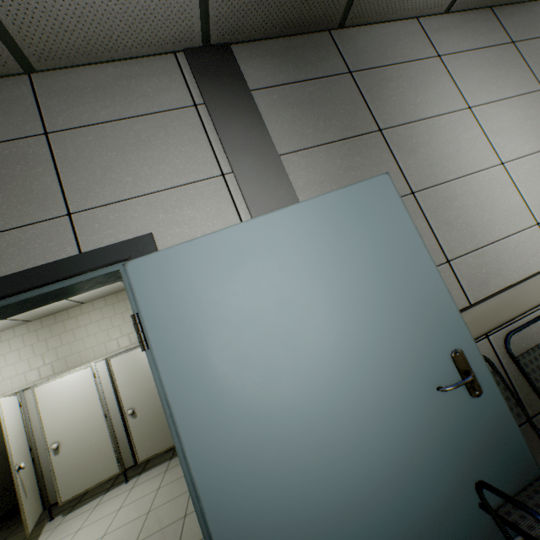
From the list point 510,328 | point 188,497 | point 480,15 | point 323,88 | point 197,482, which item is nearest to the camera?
point 197,482

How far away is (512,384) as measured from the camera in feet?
5.11

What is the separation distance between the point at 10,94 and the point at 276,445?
7.37 ft

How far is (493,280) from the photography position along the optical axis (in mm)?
1699

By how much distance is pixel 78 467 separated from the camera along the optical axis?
4.13 meters

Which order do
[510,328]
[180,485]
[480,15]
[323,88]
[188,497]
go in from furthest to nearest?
[180,485] > [188,497] > [480,15] > [323,88] > [510,328]

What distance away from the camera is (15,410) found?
4.02 m

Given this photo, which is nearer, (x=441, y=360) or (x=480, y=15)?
(x=441, y=360)

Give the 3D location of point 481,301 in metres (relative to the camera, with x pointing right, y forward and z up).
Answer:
(1.25, 1.60, -0.19)

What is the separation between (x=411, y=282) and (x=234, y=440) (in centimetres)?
111

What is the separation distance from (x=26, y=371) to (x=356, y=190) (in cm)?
705

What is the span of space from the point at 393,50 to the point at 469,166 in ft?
3.44

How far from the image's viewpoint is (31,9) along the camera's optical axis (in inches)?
49.6

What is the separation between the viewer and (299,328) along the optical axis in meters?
1.27

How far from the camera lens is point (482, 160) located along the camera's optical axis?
1.92 metres

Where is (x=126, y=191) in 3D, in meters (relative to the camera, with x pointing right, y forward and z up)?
(-0.77, 1.45, 0.42)

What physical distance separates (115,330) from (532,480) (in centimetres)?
645

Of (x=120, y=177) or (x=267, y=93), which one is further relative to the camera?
(x=267, y=93)

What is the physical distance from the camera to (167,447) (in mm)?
4457

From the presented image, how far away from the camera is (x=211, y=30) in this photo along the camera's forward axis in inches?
64.7

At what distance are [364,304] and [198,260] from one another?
84 centimetres

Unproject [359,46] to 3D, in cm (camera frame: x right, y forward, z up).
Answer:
(65, 198, 163)

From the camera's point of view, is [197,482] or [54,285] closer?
[197,482]
